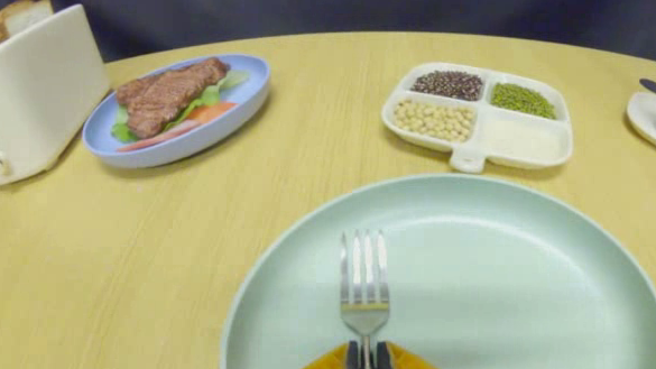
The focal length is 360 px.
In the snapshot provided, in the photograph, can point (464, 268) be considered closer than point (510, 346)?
No

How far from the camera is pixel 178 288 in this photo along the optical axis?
0.19 metres

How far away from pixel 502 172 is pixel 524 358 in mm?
156

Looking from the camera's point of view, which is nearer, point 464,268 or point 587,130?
point 464,268

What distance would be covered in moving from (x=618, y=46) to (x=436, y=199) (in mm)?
786

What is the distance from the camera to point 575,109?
0.30m

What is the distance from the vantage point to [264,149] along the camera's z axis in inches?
11.30

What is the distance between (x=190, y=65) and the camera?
0.35 m

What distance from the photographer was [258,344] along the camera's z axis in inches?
5.54

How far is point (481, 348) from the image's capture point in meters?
0.14

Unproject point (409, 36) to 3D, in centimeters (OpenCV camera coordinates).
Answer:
(11.7, -26.0, 49.8)

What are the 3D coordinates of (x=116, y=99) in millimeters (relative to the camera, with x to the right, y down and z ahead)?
(-234, -105, 332)

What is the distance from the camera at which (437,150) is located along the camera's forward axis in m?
0.26

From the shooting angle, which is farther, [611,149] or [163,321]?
[611,149]

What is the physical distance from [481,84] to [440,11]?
1.220ft

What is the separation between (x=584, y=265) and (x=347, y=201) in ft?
0.45

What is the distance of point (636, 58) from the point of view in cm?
43.4

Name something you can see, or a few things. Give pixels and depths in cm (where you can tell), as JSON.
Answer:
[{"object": "silver fork", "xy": [365, 285], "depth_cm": 16.8}, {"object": "pale green plate", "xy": [538, 308], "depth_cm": 14.5}, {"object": "white toaster", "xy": [26, 92]}]
